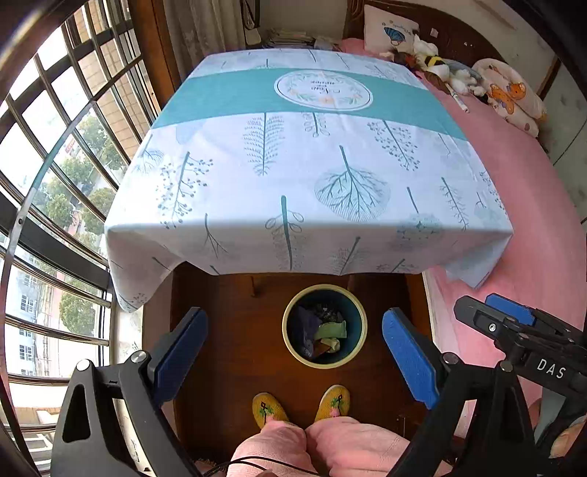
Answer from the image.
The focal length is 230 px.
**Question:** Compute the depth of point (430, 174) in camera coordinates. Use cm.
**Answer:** Point (430, 174) has a depth from the camera of 29.1 cm.

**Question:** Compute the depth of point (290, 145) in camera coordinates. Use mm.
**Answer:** From the viewpoint of this photo, point (290, 145) is 299 mm away.

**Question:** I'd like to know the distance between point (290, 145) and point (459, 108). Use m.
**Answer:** Point (290, 145) and point (459, 108) sit about 1.034 m from each other.

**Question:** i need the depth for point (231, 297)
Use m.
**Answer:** From the lens, point (231, 297) is about 0.874 m away.

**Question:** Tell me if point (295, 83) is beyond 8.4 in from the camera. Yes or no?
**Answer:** yes

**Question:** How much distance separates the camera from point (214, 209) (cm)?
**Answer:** The z-distance from the camera to point (214, 209) is 25.2 cm.

